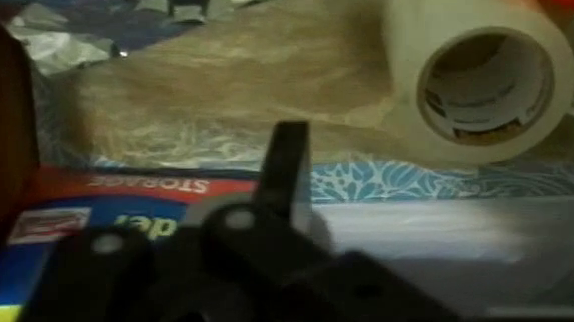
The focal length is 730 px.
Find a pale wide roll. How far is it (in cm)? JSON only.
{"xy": [456, 102], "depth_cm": 25.7}
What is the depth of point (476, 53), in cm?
27.4
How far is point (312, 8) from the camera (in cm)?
26.1
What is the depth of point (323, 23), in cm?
26.4
